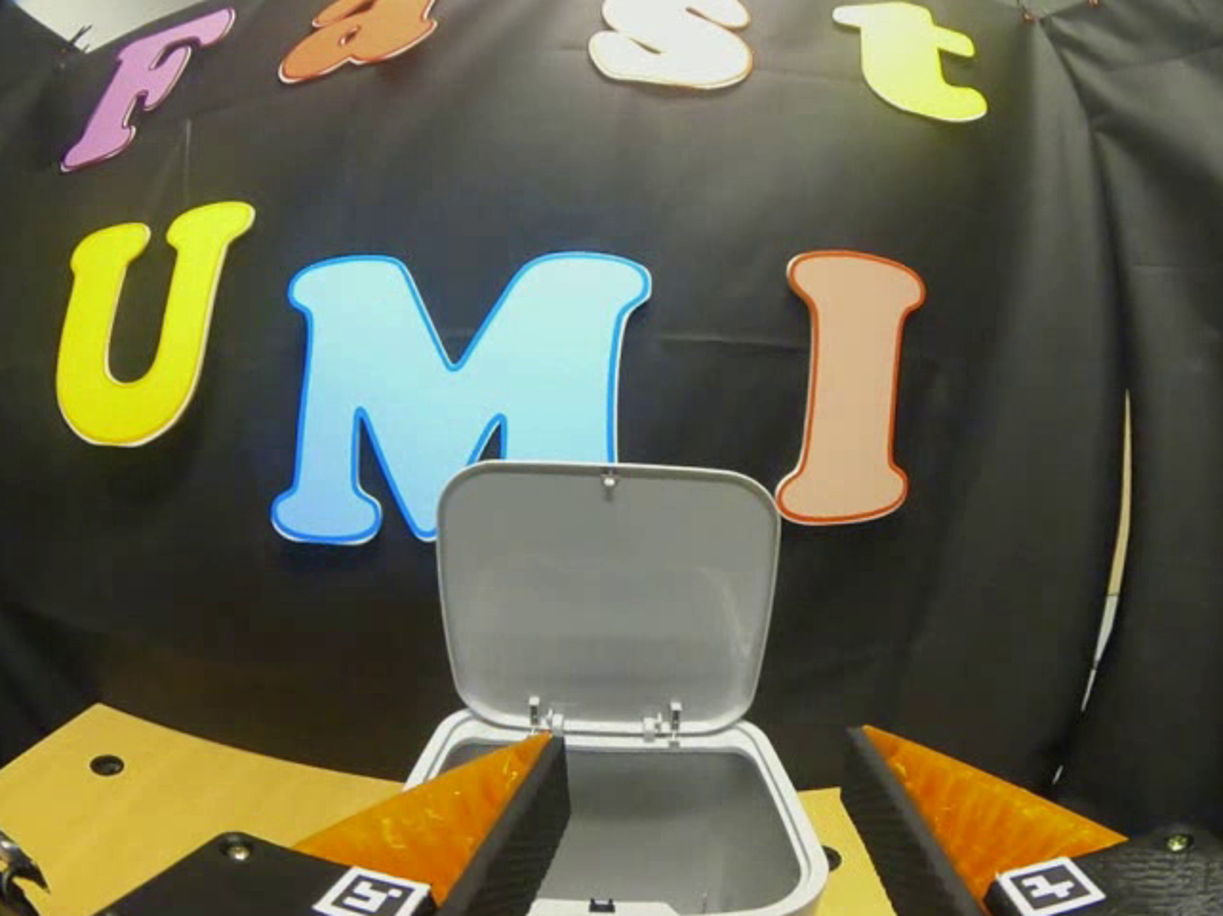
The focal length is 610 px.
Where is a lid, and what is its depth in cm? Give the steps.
Position in the image: (602, 557)
Edge pixels: (441, 591), (770, 602)
Span in pixels = sqrt((770 - 441)^2 + (602 - 591)^2) = 329 px
Physical span ≈ 19.1 cm
Distance from the camera = focal length * physical span / span in pixels = 610 * 19.1 / 329 = 35.4 cm
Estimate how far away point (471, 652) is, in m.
0.340
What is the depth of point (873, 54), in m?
0.560
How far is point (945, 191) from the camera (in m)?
0.583
